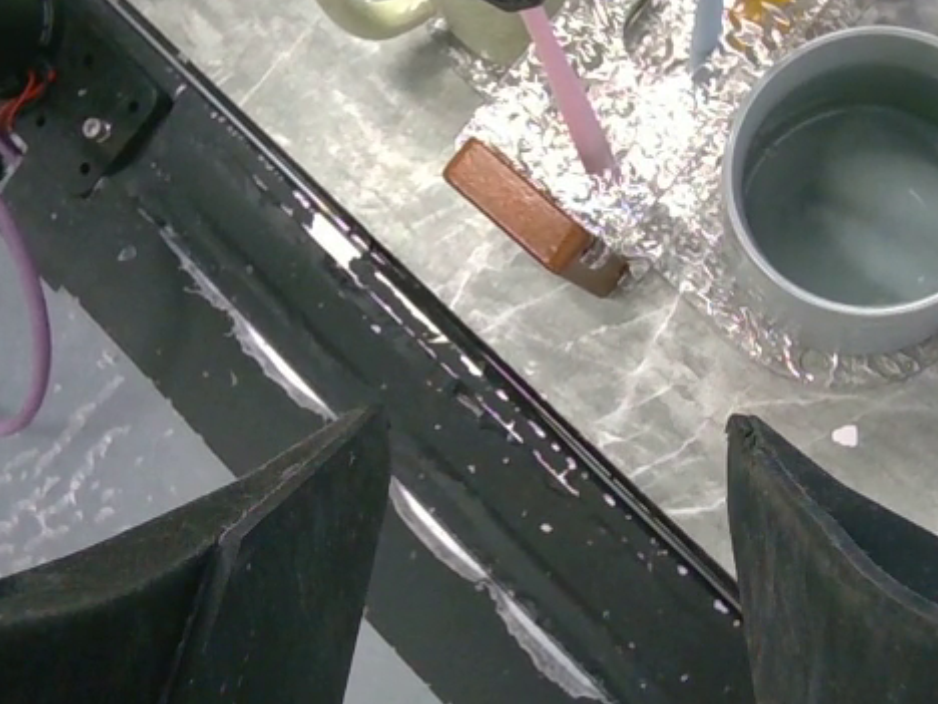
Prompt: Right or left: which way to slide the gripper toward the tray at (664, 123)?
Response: right

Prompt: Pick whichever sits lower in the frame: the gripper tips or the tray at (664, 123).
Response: the gripper tips

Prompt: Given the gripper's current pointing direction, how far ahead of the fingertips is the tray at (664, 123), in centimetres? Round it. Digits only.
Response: 17

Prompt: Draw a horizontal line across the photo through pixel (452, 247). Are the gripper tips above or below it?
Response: below

